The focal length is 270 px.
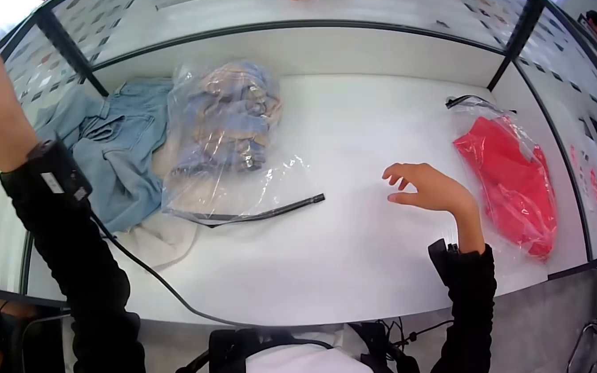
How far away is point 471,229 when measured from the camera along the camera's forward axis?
0.313 m

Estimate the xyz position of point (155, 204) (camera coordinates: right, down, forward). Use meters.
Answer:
(-0.226, 0.026, 0.393)

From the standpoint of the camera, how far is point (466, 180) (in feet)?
1.466

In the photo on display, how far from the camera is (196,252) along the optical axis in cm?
40.1

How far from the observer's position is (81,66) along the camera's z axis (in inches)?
16.23

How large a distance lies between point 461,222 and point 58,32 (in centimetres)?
78.7

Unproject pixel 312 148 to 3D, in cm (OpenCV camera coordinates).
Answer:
(2.6, -6.9, 48.7)

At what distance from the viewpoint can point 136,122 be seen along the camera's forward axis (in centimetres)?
43.7

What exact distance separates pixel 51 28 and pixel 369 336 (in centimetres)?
95.2

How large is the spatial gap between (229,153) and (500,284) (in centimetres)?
48.6

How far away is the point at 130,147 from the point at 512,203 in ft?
2.233

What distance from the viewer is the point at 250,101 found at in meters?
0.433

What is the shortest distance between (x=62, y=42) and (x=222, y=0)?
45.4cm

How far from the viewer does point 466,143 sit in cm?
47.5

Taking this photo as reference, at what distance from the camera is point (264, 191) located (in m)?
0.445

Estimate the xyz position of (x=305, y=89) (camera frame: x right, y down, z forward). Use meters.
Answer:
(0.019, -0.194, 0.523)

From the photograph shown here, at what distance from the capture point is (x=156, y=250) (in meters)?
0.394
